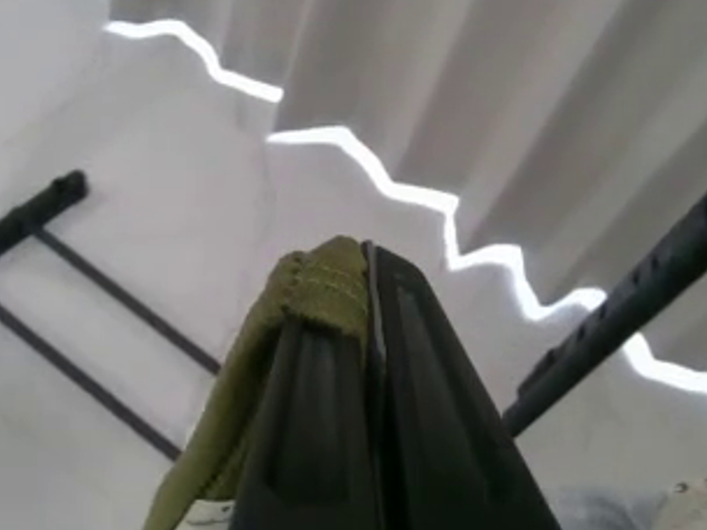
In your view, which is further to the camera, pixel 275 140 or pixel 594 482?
pixel 275 140

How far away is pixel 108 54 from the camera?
145.4 centimetres

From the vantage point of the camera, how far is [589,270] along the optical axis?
1324mm

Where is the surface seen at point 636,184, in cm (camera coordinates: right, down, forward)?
(43.1, -12.2, 118.8)

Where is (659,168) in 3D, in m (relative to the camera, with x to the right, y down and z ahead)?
(0.452, -0.143, 1.154)

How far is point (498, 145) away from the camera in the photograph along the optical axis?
1289mm

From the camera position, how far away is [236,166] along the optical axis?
138.1cm

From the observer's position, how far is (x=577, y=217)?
128.0cm

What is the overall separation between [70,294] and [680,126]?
3.033 ft

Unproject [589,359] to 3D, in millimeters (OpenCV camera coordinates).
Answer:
(186, 75, 607)

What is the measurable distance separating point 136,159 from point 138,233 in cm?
16.9

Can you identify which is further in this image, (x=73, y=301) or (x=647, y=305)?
(x=73, y=301)

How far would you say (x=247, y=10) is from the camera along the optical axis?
1.400 m

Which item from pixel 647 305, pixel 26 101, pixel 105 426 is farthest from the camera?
pixel 26 101

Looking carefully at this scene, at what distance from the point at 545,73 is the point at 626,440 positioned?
61.6 centimetres

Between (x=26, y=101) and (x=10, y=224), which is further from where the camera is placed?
(x=26, y=101)

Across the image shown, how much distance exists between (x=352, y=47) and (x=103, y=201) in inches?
20.02

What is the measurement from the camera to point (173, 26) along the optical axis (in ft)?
5.023

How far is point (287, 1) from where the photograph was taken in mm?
1358

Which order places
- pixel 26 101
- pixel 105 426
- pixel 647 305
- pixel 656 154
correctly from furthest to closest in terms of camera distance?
1. pixel 26 101
2. pixel 656 154
3. pixel 105 426
4. pixel 647 305

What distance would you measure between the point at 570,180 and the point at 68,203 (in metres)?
0.821

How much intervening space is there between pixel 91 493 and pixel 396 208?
2.517 feet

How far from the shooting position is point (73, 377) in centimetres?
102.6
